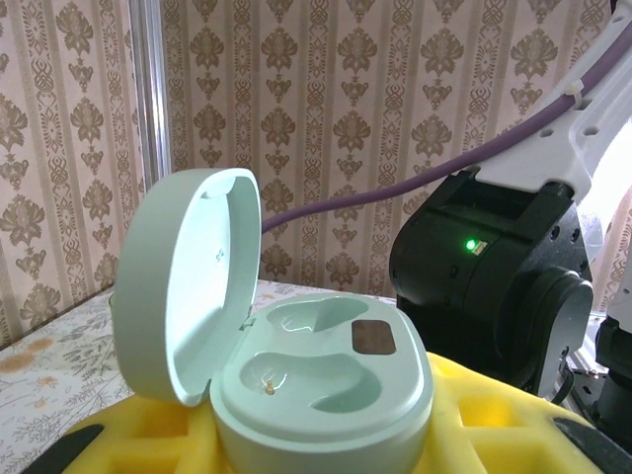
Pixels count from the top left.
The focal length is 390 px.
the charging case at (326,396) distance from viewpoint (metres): 0.07
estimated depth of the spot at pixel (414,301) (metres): 0.20
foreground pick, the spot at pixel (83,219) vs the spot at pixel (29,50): spot at pixel (29,50)
